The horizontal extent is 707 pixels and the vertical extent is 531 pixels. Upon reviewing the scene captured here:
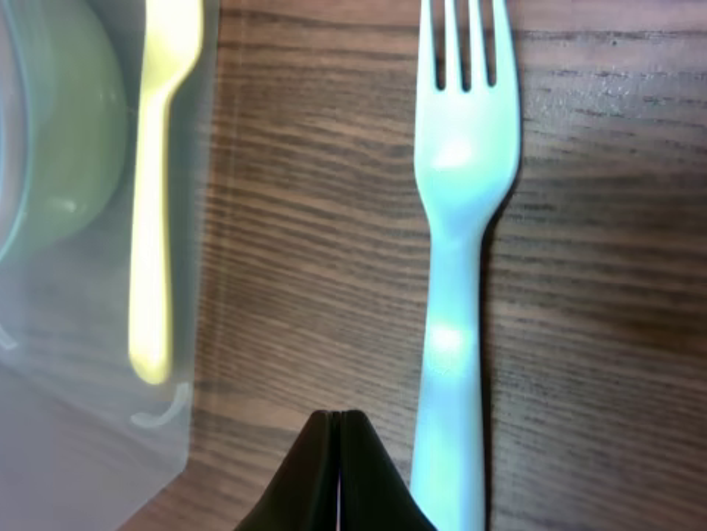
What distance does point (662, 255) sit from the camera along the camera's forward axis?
0.351 ft

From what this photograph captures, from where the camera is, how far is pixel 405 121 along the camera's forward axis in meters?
0.126

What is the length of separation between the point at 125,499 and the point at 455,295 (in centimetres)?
19.2

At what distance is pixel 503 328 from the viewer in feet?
0.411

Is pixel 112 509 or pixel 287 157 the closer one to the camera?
pixel 287 157

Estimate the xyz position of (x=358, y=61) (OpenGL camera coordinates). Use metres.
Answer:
(0.001, 0.055, -0.129)

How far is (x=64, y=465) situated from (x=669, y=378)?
26.3 cm

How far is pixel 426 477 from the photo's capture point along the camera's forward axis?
13.3cm

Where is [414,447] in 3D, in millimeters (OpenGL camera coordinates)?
(17, -51, -135)

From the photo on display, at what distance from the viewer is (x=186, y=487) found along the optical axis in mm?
196

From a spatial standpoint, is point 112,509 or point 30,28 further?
point 112,509

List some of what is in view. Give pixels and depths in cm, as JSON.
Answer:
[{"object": "light-blue fork", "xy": [461, 221], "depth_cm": 11.7}]

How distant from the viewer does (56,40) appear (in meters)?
0.137

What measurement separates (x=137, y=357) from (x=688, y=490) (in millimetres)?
169

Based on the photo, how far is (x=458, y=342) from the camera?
0.121 meters

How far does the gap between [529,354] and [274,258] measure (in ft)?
0.263

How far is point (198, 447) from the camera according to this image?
0.616 ft
